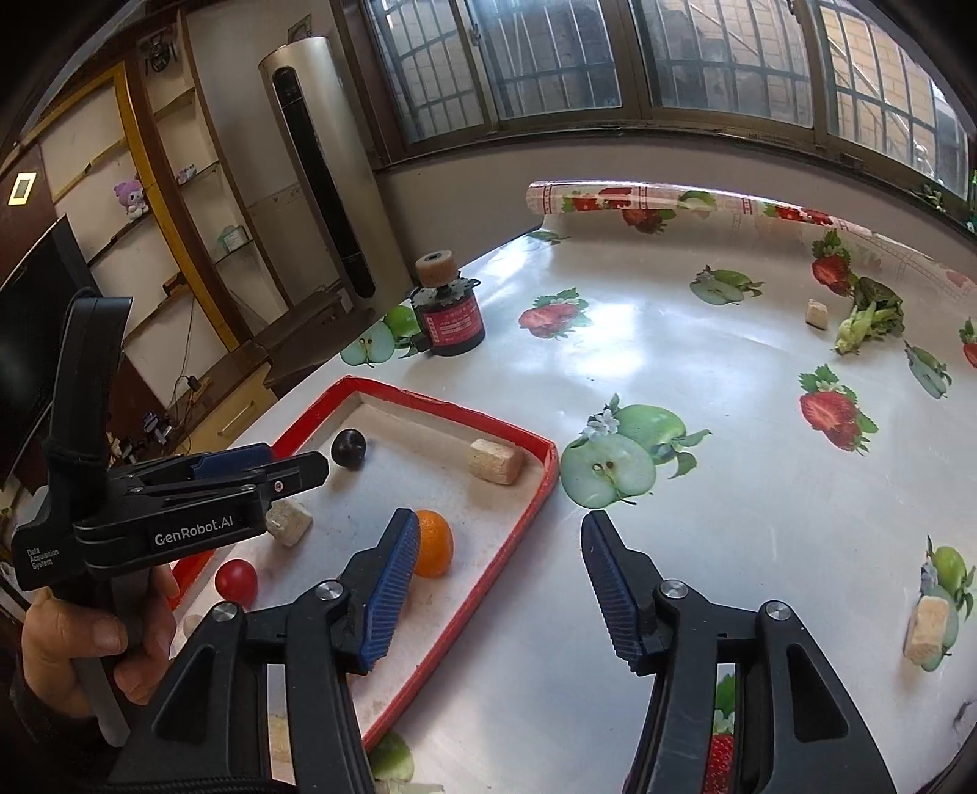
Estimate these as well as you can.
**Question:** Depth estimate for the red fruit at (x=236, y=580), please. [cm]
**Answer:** 19

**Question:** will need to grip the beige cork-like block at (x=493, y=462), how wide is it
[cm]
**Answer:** 3

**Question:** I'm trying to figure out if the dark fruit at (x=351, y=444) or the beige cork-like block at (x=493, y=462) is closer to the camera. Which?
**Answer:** beige cork-like block

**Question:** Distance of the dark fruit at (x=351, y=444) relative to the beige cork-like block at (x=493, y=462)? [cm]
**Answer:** 11

